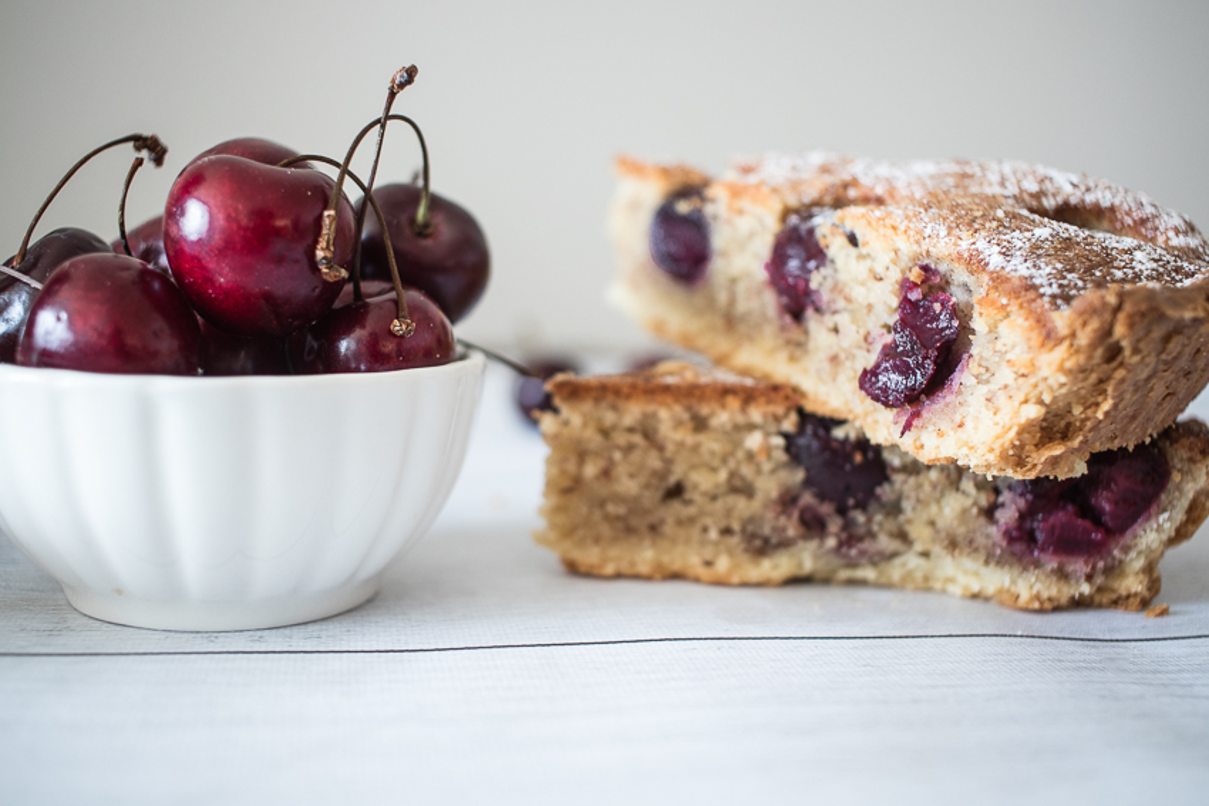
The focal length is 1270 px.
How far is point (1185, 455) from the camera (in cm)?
21.3
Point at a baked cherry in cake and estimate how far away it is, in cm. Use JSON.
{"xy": [1083, 506], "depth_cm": 21.7}
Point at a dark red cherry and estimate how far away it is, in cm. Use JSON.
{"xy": [253, 243], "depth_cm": 17.2}
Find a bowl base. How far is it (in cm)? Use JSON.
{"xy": [219, 609], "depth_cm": 18.7}
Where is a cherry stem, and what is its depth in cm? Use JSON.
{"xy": [391, 95], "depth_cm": 18.8}
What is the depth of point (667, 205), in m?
0.31
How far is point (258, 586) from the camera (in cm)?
18.3
